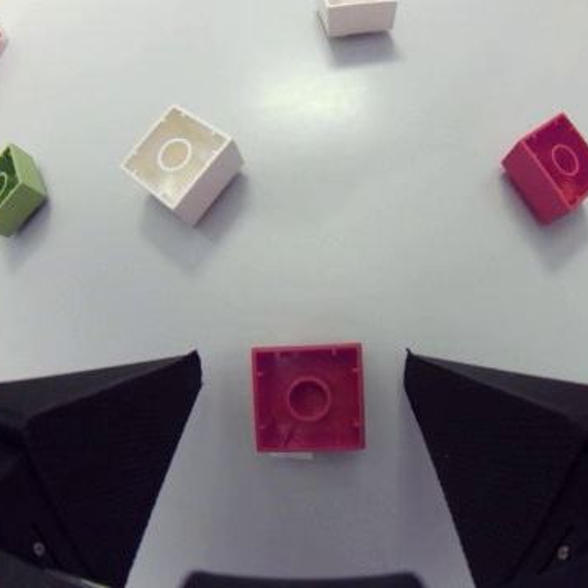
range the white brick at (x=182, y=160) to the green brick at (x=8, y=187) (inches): 3.8
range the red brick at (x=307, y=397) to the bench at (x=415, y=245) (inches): 2.6
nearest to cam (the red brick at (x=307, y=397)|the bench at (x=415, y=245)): red brick
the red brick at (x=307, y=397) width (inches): 1.2
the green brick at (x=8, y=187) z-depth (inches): 5.2
